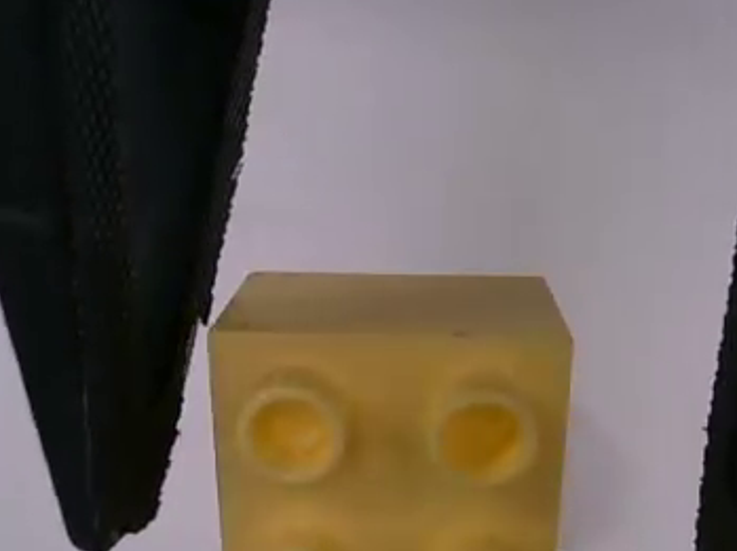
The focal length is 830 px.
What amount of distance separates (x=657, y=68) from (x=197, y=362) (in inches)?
7.62

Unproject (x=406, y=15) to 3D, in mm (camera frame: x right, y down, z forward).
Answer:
(14, -96, 308)

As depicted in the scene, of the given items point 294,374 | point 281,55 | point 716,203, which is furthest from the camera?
point 281,55

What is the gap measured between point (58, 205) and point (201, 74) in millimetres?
34

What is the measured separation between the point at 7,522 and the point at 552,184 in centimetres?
21.6

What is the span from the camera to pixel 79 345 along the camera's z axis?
6.3cm

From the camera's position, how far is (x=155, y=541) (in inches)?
10.52

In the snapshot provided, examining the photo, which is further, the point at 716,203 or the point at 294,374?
the point at 716,203

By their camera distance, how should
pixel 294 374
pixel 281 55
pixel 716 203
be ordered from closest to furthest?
1. pixel 294 374
2. pixel 716 203
3. pixel 281 55

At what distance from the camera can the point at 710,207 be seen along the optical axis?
11.25 inches

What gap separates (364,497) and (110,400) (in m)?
0.023

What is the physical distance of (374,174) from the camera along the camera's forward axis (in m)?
0.294

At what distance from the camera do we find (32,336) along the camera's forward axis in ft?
0.204

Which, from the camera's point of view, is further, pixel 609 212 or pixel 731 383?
pixel 609 212

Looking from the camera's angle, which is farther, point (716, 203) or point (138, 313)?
point (716, 203)

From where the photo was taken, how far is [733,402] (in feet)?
0.258

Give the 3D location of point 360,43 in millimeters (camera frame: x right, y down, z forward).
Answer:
(-3, -85, 306)

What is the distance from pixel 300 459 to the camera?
0.068 metres

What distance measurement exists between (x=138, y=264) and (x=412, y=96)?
23.0 cm

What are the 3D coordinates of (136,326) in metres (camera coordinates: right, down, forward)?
(-0.021, 0.005, 0.076)

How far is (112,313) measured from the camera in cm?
6.8

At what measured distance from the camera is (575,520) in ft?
0.863
